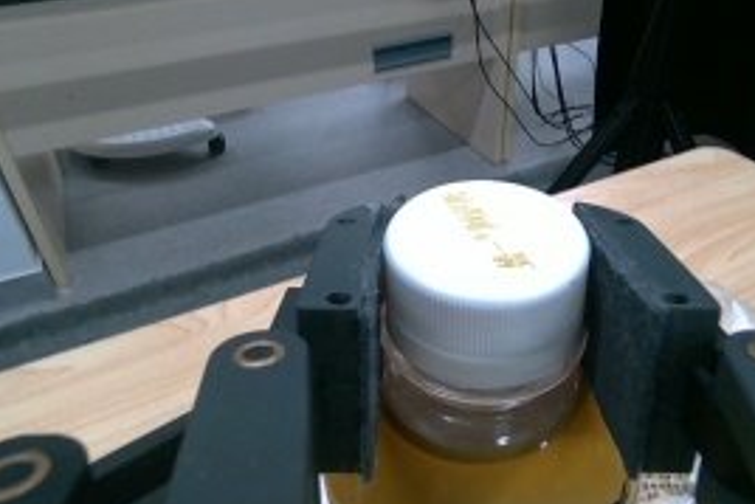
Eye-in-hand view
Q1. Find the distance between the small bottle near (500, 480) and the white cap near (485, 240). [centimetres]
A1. It's about 3.4cm.

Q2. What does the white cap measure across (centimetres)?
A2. I'd put it at 2.7cm.

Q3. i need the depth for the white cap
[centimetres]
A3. 9.0cm from the camera.

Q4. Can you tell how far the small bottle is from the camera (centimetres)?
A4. The camera is 8.6cm from the small bottle.

